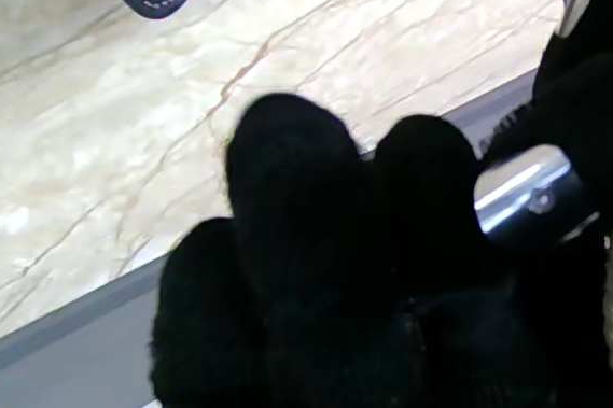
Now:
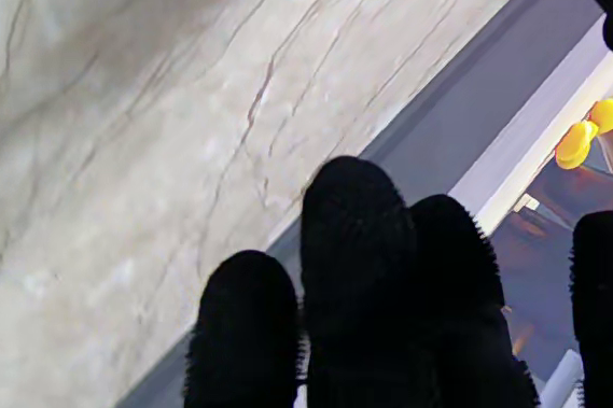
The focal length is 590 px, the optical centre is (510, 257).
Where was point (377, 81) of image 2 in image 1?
[392, 94]
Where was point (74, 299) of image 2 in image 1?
out of view
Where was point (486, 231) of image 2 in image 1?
hidden
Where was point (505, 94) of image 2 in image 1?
hidden
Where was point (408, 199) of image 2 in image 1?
hidden
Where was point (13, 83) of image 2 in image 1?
out of view
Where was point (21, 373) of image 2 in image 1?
out of view
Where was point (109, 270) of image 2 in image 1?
out of view
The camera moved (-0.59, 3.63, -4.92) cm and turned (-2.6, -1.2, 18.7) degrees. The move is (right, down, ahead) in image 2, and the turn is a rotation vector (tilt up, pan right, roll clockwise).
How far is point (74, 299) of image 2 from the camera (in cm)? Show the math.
In image 1: out of view, so can't triangulate
Depth ~ 30.2 cm
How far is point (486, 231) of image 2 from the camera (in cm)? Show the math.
In image 1: hidden, so can't triangulate
Depth ~ 48.5 cm
